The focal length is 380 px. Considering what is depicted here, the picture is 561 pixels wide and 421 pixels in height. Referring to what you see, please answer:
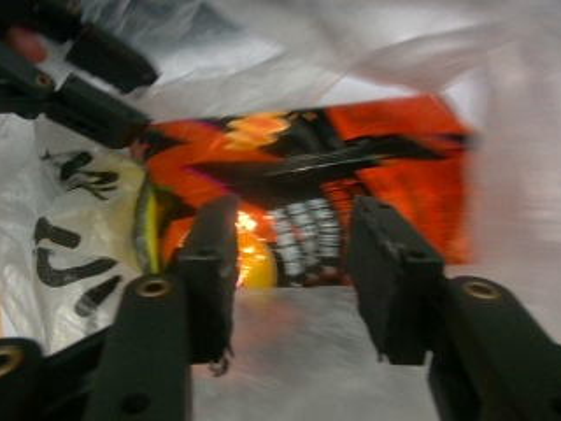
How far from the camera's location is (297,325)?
19.3 cm

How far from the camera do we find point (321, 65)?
0.332m

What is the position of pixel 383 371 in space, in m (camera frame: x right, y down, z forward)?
(0.049, 0.077, 0.186)

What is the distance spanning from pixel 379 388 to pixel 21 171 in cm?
24.6

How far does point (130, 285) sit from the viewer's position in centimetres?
6.9

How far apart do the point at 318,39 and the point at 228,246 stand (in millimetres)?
315

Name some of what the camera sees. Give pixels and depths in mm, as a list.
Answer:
- orange packet (358, 167): 174 mm

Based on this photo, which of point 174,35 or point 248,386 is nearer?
point 248,386

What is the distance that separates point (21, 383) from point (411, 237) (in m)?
0.074

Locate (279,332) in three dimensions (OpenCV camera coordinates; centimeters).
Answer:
(-0.1, 6.1, 19.0)

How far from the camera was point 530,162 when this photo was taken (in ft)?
0.907

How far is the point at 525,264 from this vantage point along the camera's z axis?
0.228m

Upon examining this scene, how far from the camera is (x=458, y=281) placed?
75mm

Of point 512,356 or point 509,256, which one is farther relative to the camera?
point 509,256

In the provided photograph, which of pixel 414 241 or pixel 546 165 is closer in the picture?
pixel 414 241

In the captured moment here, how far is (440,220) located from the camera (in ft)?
0.590

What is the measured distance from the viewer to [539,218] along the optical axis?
24.9cm

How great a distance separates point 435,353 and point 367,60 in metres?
0.311
